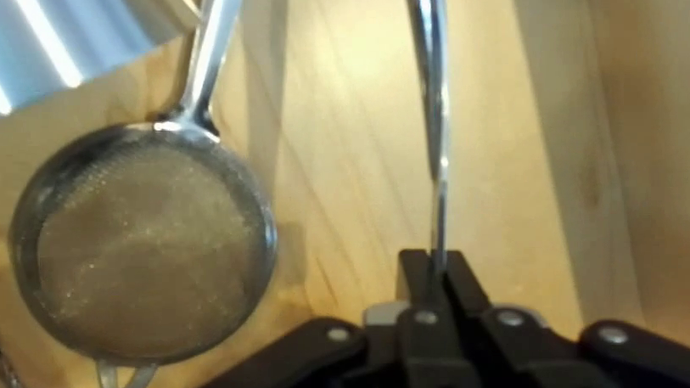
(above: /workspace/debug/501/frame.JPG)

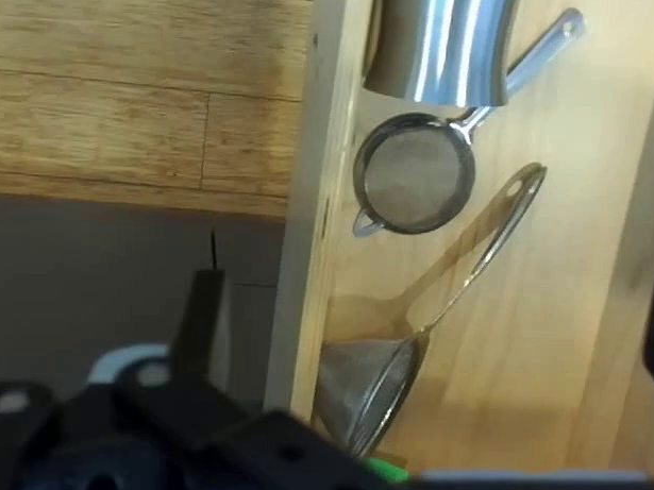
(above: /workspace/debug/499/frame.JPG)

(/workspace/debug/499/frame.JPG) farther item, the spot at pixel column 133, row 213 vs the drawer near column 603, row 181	the spot at pixel column 133, row 213
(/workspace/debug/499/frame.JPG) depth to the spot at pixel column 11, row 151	1.02m
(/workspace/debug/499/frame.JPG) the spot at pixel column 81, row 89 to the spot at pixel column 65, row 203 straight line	0.15m
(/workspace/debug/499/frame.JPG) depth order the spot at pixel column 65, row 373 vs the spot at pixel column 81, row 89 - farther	the spot at pixel column 81, row 89
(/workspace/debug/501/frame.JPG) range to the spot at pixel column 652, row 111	0.24m
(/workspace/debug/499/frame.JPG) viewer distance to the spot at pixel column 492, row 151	0.49m
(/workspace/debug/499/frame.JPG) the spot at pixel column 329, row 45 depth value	0.40m
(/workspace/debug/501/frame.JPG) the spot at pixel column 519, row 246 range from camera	0.25m
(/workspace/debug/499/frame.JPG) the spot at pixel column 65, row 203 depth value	0.98m
